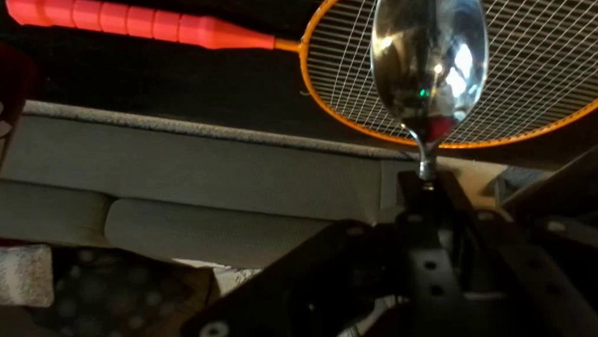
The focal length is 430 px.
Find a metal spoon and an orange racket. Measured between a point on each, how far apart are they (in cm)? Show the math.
Metal spoon: at (429, 35), depth ≈ 14.9 cm
Orange racket: at (566, 9), depth ≈ 30.9 cm
Gap in the image plane ≈ 14.3 cm
Depth gap = 30.9 - 14.9 = 16.0 cm
Straight-line distance = √(gap in the image plane² + depth gap²) = √(14.3² + 16.0²) = 21.5 cm
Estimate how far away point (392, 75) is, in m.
0.159
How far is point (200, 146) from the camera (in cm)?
121.2
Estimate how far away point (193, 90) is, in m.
0.468
